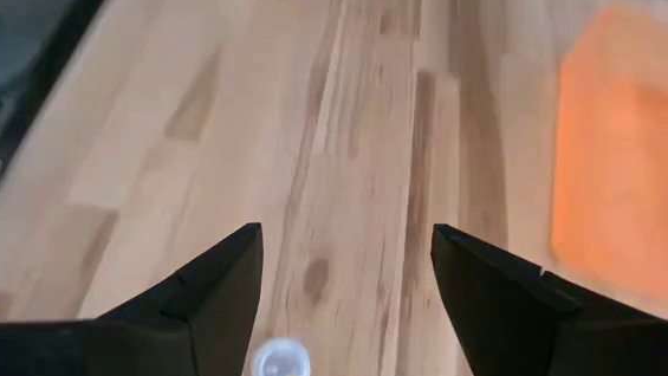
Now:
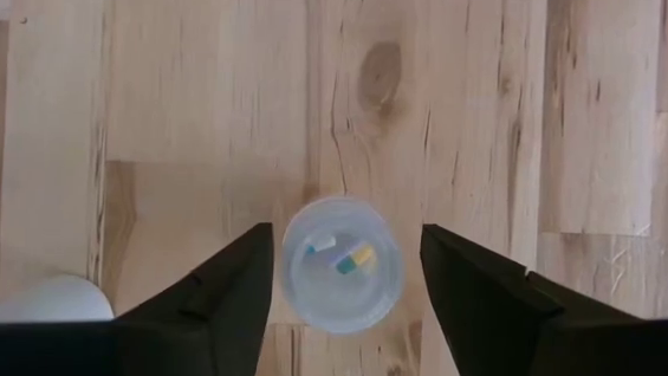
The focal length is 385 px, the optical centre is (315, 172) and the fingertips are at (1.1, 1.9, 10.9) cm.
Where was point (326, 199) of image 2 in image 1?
[277, 338]
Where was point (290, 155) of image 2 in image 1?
[261, 311]
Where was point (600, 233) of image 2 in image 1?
out of view
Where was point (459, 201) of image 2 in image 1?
[351, 357]
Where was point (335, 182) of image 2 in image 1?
[283, 331]
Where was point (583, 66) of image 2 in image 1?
[421, 286]
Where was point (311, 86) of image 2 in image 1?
[279, 275]
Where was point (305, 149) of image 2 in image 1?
[270, 309]
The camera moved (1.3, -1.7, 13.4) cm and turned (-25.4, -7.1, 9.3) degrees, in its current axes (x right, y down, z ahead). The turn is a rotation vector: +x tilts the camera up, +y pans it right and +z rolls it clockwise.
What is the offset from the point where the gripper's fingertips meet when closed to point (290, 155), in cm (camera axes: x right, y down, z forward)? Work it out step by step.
In image 1: (261, 311)
Lens distortion: small
With the camera's turn undone = (261, 311) rotated by (25.4, 7.1, -9.3) degrees = (319, 137)
Disparity in x = 319 - 290 = 29 px
Pixels from centre = 319 - 315 = 4 px
Depth = (focal length * move right - pixels from centre * move ahead) / disparity = (385 * 1.3 - 4 * 13.4) / 29 = (500.5 - 53.6) / 29 = 446.9 / 29 = 15.4 cm
Right of the camera = (x - centre x) * depth / focal length = (290 - 315) * 15.4 / 385 = -1.0 cm
Down from the camera = (y - centre y) * depth / focal length = (155 - 172) * 15.4 / 385 = -0.7 cm
From the fingertips = (right, down, depth) - fingertips = (-1.0, -0.7, 15.4) - (1.1, 1.9, 10.9) = (-2.1, -2.6, 4.5) cm
Would the fingertips close on that exact spot? no
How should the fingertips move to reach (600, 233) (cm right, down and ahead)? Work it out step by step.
In image 1: out of view, so can't triangulate
Estimated depth: about 14.9 cm
Right of the camera: about 11.2 cm
Down from the camera: about 2.4 cm
From the fingertips = (right, down, depth) - fingertips = (11.2, 2.4, 14.9) - (1.1, 1.9, 10.9) = (10.1, 0.5, 4.0) cm
Would the fingertips close on that exact spot? no
